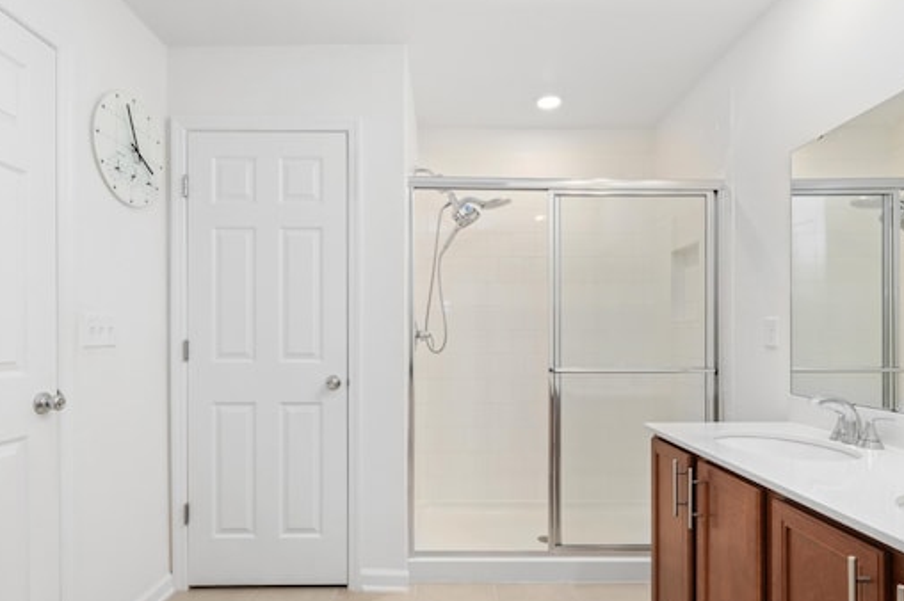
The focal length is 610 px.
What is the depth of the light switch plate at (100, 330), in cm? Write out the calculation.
Endpoints: (79, 329), (117, 329)
Physical span ≈ 13.6 cm
Apparent span = 117 - 79 = 38 px
Depth = focal length × physical span / apparent span = 610 × 13.6 / 38 = 218.3 cm
